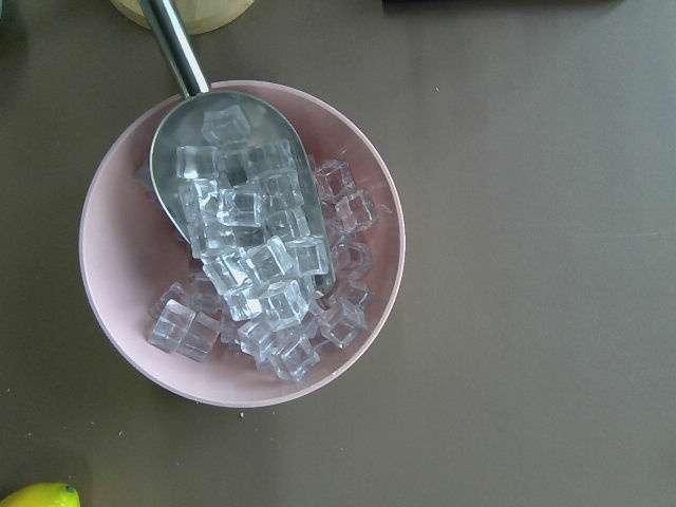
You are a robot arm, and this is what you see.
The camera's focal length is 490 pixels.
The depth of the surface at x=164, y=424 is 0.390 meters.
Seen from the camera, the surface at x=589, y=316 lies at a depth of 0.390 meters.
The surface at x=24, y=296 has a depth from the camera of 0.395 meters.
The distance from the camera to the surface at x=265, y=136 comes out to 0.309 meters.
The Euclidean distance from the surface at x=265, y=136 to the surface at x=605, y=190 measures 0.276 meters.
